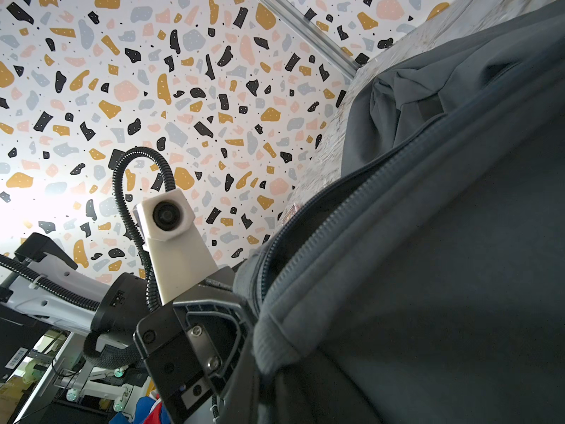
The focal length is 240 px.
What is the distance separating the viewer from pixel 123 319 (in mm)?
204

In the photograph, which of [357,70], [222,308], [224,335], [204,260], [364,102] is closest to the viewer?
[222,308]

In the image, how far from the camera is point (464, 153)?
0.230 ft

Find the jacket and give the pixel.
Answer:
(464,275)

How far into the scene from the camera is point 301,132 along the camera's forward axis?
756 millimetres

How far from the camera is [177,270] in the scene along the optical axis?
17.6 centimetres

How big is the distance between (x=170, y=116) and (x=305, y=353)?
0.738 meters

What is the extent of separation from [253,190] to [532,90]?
2.291ft

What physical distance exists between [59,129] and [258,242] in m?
0.622

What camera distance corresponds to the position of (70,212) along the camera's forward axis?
0.621 metres

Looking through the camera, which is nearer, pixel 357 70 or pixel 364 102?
pixel 364 102

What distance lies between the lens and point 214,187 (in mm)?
716

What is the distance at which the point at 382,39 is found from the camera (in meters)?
0.616

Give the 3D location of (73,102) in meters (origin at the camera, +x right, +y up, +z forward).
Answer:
(-0.558, 0.274, 0.592)

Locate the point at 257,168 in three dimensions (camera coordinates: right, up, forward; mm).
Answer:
(-83, 129, 740)

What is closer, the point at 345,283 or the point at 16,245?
the point at 345,283

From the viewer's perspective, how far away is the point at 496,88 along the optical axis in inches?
2.69

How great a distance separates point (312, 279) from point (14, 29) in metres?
0.922
